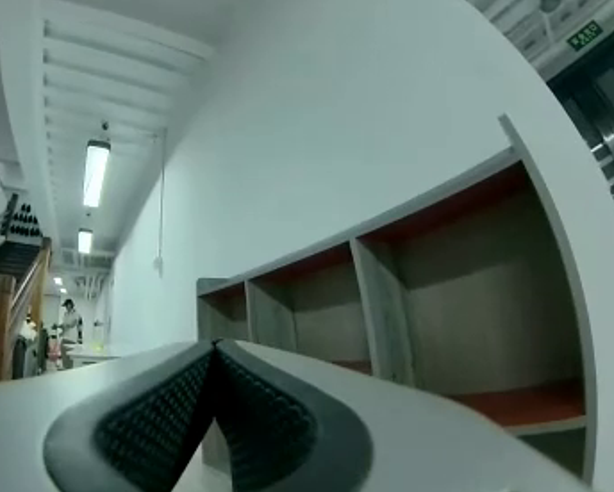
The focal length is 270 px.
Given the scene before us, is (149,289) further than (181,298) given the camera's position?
Yes

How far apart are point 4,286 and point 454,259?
9.090 ft

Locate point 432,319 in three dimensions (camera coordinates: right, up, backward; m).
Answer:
(0.212, -0.122, -0.458)

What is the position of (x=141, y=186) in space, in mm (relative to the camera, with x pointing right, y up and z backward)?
(-1687, 615, -2389)

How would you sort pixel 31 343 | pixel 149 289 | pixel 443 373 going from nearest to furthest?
pixel 443 373 < pixel 149 289 < pixel 31 343

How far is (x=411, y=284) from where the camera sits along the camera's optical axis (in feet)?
1.61

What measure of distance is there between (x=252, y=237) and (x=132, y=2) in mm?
1497

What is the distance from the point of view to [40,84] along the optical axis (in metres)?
1.04

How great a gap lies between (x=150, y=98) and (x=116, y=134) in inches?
21.01

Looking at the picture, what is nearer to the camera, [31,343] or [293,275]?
[293,275]

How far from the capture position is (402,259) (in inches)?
19.85

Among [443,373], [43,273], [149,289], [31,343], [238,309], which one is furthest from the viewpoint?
[43,273]

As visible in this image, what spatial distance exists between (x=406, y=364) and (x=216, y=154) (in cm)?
108.8

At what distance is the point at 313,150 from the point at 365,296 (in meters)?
0.44

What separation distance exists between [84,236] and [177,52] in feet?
9.51

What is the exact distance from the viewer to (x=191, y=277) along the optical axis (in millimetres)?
1212

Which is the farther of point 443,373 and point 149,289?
point 149,289

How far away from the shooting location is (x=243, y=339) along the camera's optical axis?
2.737 ft

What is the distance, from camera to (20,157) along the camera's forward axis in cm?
138.7

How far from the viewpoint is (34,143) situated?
52.93 inches

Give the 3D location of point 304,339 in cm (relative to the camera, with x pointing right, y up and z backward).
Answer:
(0.0, -22.5, -65.7)

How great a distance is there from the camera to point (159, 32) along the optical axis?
1.04 m

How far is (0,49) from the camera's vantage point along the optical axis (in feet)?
2.01
